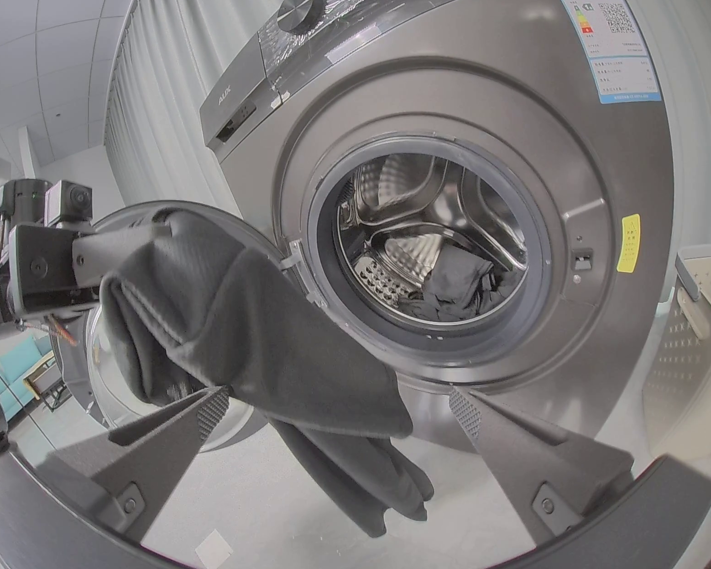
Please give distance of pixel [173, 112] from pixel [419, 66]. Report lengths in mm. around 1778 mm
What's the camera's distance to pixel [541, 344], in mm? around 245 mm
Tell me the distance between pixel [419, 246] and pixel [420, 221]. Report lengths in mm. around 70 mm
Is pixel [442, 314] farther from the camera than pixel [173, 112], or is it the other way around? pixel [173, 112]
